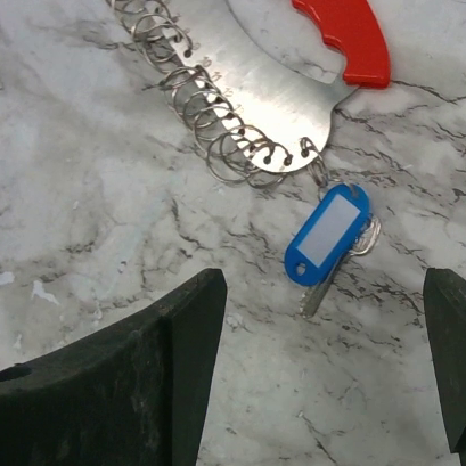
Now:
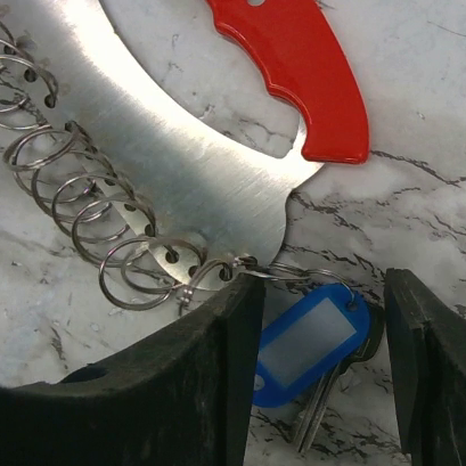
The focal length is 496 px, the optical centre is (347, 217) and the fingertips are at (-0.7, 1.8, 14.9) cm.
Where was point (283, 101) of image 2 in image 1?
[333, 50]
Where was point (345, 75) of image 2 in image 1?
[374, 28]
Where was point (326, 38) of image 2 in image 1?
[363, 7]
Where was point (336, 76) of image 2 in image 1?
[368, 29]
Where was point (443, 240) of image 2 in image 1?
[444, 142]
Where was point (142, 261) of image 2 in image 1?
[234, 155]
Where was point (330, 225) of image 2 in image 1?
[362, 131]
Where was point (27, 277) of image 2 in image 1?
[161, 165]
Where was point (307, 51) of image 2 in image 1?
[349, 15]
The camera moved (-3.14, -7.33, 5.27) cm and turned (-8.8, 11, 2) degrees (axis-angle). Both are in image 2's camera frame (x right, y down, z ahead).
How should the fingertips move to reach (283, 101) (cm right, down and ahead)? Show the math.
Same point in image 1: (333, 50)
Lens distortion: small
Without the rotation = (333, 50) rotated by (8.8, -11, -2) degrees = (224, -44)
Parallax in y = -44 − 101 = -145 px
Pixels from centre = -44 − 217 = -261 px
Depth = (focal length × move down − pixels from centre × move ahead) / parallax = (496 × (-7.33) − (-261) × 5.27) / (-145) = (-3635.68 − (-1375.47)) / (-145) = -2260.21 / (-145) = 15.6 cm
Right of the camera = (x − centre x) × depth / focal length = (283 − 347) × 15.6 / 496 = -2.0 cm
Down from the camera = (y − centre y) × depth / focal length = (101 − 217) × 15.6 / 496 = -3.6 cm
Offset = (right, down, depth) − fingertips = (-2.0, -3.6, 15.6) − (-0.7, 1.8, 14.9) = (-1.3, -5.4, 0.7) cm
Between the fingers? no
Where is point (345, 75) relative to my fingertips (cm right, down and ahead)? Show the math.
Same point in image 1: (374, 28)
Lens distortion: small
Without the rotation = (374, 28) rotated by (8.8, -11, -2) degrees = (268, -67)
Parallax in y = -67 − 75 = -142 px
Pixels from centre = -67 − 217 = -284 px
Depth = (focal length × move down − pixels from centre × move ahead) / parallax = (496 × (-7.33) − (-284) × 5.27) / (-142) = (-3635.68 − (-1496.68)) / (-142) = -2139 / (-142) = 15.1 cm
Right of the camera = (x − centre x) × depth / focal length = (345 − 347) × 15.1 / 496 = -0.1 cm
Down from the camera = (y − centre y) × depth / focal length = (75 − 217) × 15.1 / 496 = -4.3 cm
Offset = (right, down, depth) − fingertips = (-0.1, -4.3, 15.1) − (-0.7, 1.8, 14.9) = (0.6, -6.1, 0.2) cm
Between the fingers? no
